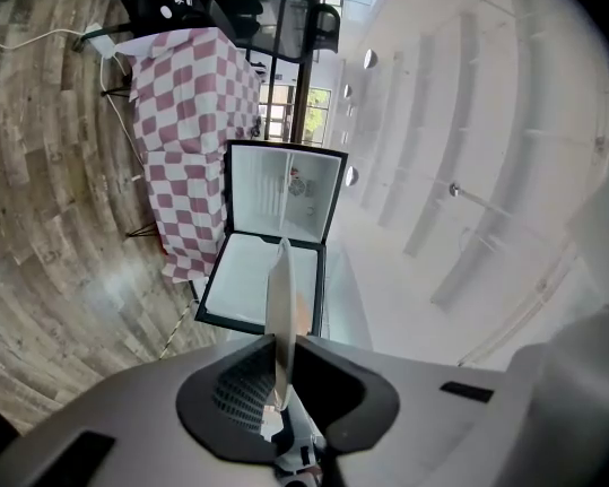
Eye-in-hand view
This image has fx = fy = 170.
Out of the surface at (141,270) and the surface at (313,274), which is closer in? The closer one is the surface at (313,274).
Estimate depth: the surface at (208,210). 60.7 cm.
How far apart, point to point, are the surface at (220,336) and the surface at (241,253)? About 274.4 cm apart.
